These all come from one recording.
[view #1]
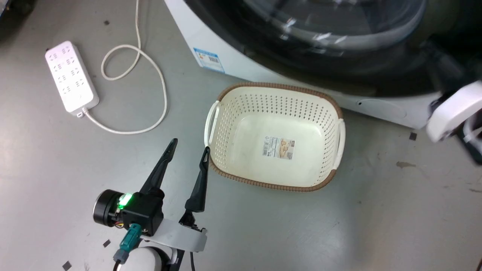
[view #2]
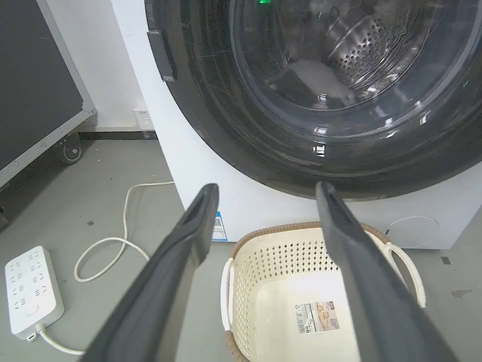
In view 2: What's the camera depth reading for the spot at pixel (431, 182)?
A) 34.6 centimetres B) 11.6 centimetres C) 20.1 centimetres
A) 34.6 centimetres

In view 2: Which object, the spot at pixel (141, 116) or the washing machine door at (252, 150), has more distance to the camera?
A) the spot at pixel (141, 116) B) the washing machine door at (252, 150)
A) the spot at pixel (141, 116)

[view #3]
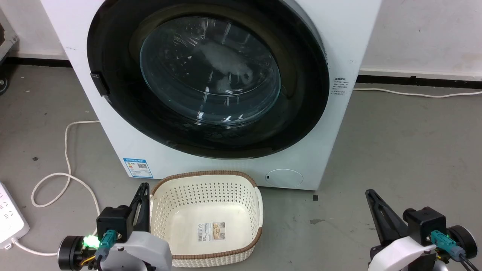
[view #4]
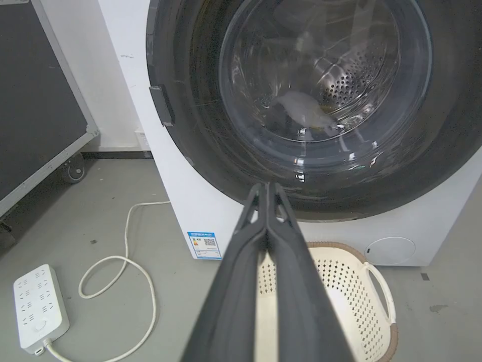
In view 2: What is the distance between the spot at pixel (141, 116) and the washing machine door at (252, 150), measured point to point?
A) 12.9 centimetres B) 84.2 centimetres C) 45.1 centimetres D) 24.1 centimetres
B) 84.2 centimetres

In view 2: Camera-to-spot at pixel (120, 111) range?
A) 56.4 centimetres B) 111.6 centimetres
B) 111.6 centimetres

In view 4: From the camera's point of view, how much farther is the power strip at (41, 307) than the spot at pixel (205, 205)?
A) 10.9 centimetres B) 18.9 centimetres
A) 10.9 centimetres

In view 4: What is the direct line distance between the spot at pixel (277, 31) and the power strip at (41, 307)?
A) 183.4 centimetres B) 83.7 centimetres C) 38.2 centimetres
B) 83.7 centimetres

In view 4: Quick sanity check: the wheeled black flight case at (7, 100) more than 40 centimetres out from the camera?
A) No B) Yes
B) Yes

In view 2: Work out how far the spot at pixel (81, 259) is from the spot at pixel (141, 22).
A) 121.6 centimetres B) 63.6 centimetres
B) 63.6 centimetres

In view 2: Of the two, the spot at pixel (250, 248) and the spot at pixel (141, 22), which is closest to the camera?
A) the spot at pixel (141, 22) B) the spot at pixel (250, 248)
A) the spot at pixel (141, 22)

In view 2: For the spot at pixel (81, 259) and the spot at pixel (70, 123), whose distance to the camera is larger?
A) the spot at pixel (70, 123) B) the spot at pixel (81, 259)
A) the spot at pixel (70, 123)

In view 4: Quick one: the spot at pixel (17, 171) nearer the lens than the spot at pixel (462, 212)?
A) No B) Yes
A) No

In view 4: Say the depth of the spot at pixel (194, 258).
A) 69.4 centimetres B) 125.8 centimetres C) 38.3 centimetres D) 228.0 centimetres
A) 69.4 centimetres

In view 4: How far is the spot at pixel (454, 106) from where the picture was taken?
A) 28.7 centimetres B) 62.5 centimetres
A) 28.7 centimetres

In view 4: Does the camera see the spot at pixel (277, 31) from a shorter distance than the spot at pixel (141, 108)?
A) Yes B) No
A) Yes

